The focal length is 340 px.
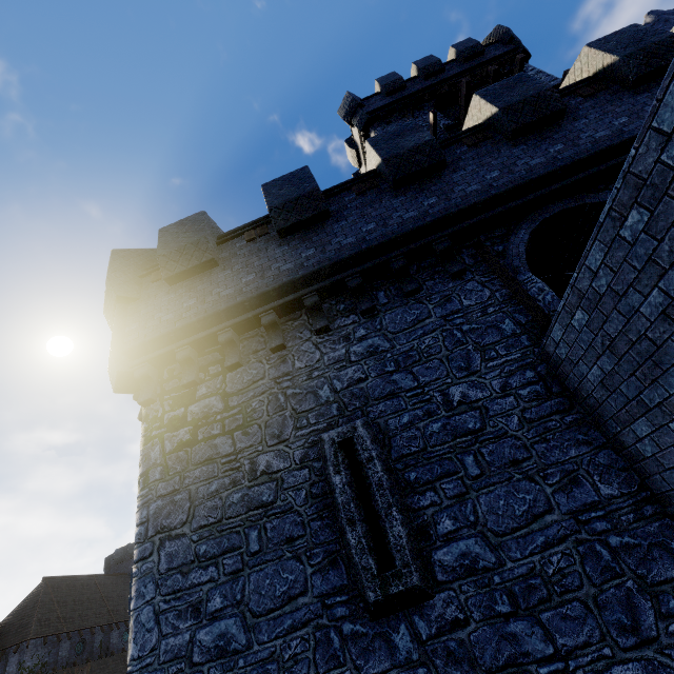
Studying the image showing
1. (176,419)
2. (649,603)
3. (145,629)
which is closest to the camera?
(649,603)

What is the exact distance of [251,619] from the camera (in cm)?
466

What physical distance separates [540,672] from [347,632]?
2.21 meters

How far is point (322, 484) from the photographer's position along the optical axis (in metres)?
5.38

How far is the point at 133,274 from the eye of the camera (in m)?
8.83

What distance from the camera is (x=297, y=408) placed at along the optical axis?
623 cm

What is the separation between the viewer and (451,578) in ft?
14.3

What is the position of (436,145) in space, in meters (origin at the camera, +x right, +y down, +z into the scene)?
(2.36, -4.54, 8.01)

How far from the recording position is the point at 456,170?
26.2 feet

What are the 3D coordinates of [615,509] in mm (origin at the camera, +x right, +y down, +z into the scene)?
(3561, 2201, 4309)

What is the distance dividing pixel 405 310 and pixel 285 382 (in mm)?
2796

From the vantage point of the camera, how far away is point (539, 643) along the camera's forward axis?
3.84m

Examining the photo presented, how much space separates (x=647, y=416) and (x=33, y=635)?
4726cm

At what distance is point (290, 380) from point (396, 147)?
616 centimetres

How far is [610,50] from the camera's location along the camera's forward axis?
8.13 metres

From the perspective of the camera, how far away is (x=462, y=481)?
4.91m

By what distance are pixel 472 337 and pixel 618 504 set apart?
302 cm

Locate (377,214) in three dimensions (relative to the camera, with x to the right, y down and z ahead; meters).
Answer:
(0.95, -2.86, 7.87)

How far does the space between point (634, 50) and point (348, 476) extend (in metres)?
11.5

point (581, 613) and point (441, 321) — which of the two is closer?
point (581, 613)

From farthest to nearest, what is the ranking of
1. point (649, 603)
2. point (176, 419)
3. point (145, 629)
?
point (176, 419) → point (145, 629) → point (649, 603)

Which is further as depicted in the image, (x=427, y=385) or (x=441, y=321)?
(x=441, y=321)
